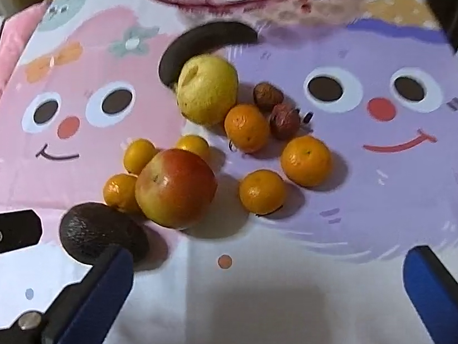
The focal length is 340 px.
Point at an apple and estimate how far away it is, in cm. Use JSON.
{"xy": [176, 188], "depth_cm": 25.6}
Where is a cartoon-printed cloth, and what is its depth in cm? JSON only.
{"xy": [299, 291], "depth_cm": 26.6}
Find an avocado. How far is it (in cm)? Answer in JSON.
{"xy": [92, 225], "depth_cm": 25.3}
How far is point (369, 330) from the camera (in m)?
0.245
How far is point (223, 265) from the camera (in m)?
0.280
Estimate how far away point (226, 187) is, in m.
0.317
